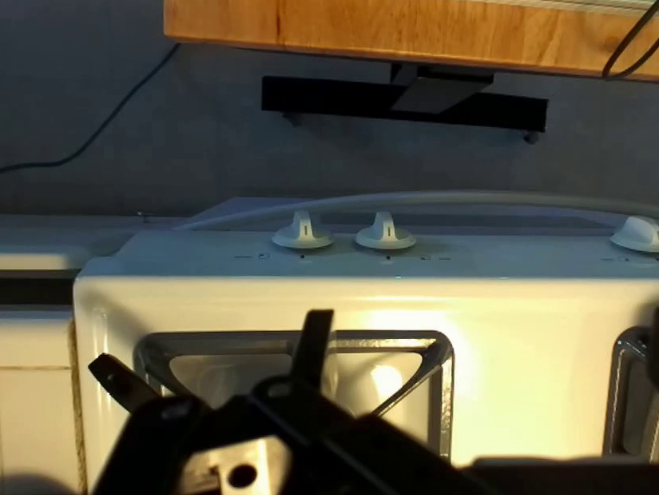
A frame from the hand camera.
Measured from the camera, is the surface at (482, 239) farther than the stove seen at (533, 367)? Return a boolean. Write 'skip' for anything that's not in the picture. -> true
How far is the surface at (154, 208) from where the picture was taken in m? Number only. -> 1.447
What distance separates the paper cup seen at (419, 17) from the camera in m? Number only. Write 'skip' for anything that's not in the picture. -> skip
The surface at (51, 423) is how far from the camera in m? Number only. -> 0.498
